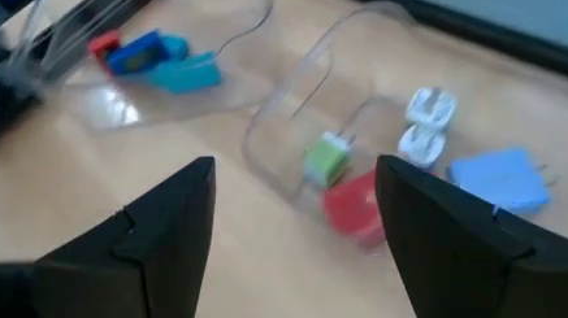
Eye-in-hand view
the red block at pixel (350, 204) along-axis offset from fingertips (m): 0.18
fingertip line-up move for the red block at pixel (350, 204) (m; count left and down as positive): [-0.06, 0.13]
